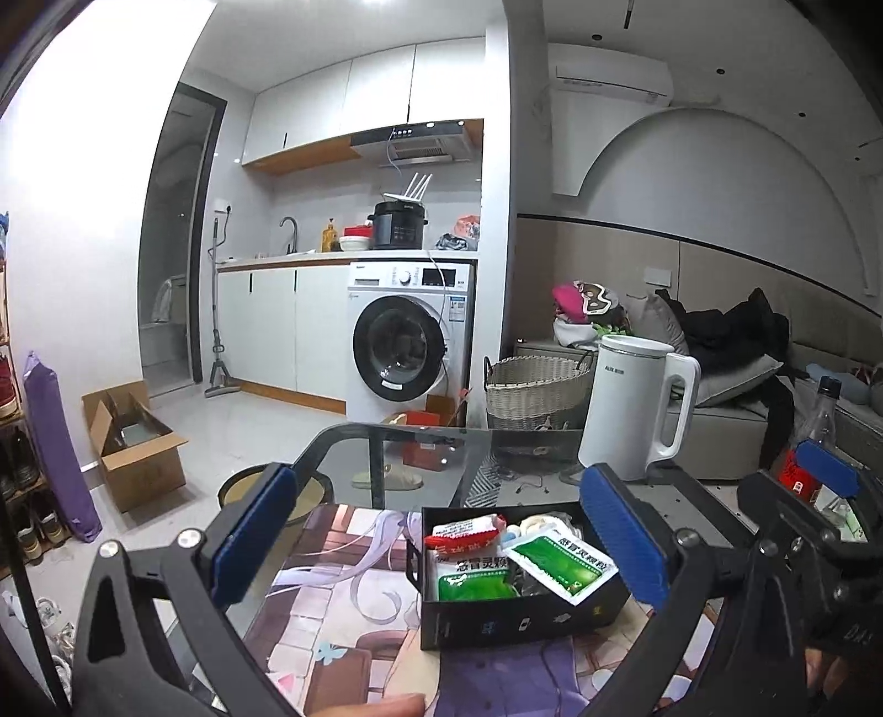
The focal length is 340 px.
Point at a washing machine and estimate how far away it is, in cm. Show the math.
Location: (408, 336)
Opposite edges: (351, 340), (470, 342)
Span in pixels = √((470 - 351)² + (342 - 340)²) = 119 px
Actual span ≈ 56.1 cm
Distance = focal length · actual span / span in pixels = 340 · 56.1 / 119 = 160.3 cm
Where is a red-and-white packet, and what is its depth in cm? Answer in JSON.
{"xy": [463, 532], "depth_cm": 23.5}
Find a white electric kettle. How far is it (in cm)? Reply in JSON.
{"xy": [634, 408], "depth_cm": 45.3}
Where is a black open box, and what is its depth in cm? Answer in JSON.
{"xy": [519, 620], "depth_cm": 19.6}
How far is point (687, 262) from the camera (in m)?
1.578
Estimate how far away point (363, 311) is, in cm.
153.3
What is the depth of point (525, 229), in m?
1.823
